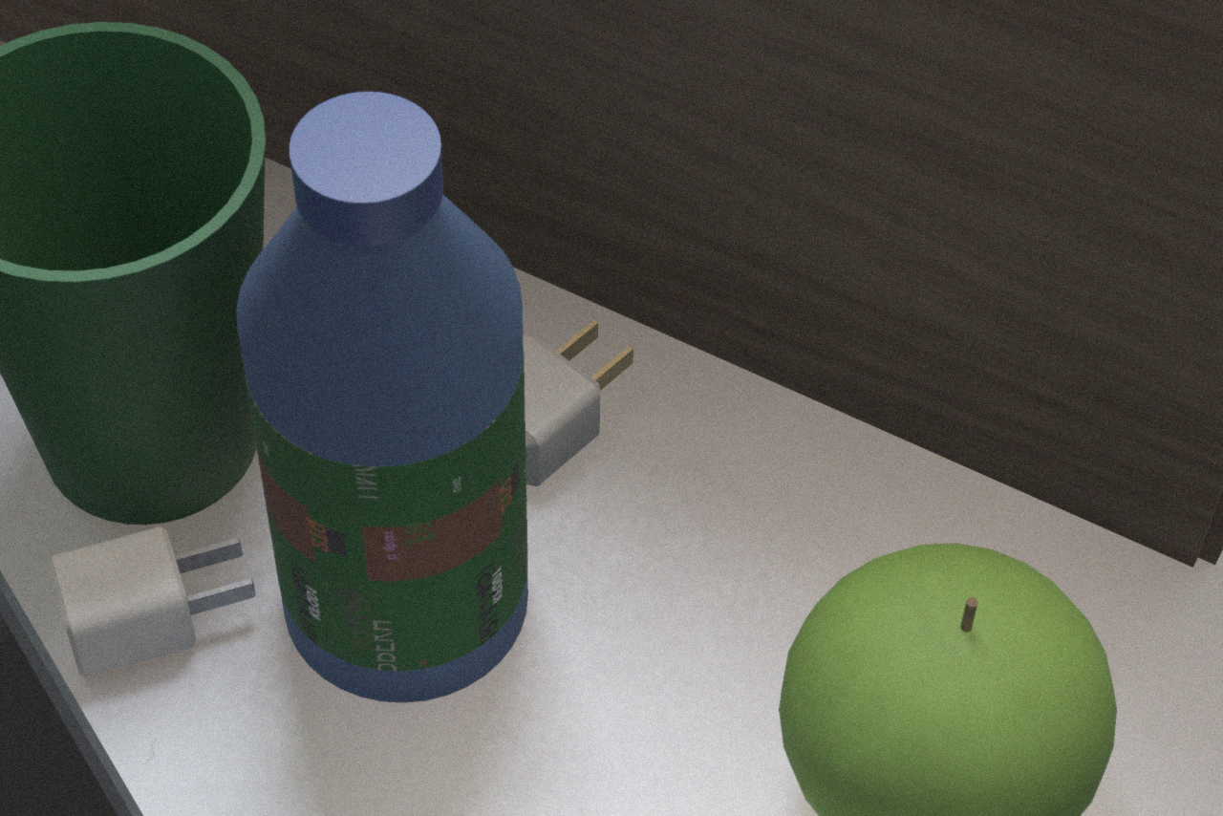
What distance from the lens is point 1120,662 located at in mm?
622

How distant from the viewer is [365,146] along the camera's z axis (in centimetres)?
49.9

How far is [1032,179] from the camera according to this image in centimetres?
56.8

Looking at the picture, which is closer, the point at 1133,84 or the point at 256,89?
the point at 1133,84

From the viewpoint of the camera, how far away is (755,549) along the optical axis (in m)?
0.641

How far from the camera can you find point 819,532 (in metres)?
0.644

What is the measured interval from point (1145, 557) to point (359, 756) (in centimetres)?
20.5

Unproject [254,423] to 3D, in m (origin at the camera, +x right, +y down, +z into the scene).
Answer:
(-0.078, 0.003, 0.553)

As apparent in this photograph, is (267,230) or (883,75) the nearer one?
(883,75)

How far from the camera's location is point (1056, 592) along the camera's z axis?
563 mm

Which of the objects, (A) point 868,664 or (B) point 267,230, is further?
(B) point 267,230

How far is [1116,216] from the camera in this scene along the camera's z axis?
563 mm

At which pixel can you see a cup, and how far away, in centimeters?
(156, 326), 56.9 centimeters

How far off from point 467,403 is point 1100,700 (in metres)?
0.154

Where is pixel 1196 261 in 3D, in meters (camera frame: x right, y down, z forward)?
(0.130, -0.033, 0.561)

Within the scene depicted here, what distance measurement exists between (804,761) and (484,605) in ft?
0.283

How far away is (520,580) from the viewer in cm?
60.7

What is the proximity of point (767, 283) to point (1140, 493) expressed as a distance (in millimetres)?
107
